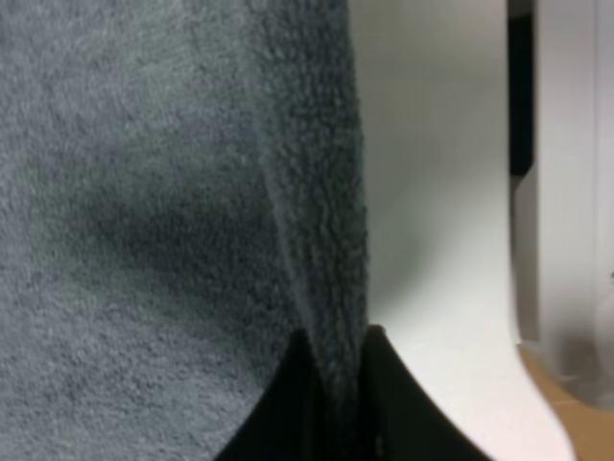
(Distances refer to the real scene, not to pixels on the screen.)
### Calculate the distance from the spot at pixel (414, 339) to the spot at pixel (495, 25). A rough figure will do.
9 centimetres

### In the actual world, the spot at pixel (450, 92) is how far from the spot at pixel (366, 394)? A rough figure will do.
10 centimetres

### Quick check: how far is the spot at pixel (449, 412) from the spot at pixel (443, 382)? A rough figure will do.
1 centimetre

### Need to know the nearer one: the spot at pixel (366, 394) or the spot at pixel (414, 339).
the spot at pixel (366, 394)

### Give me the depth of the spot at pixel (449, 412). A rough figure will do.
18 centimetres

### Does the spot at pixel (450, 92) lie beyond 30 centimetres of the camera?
no

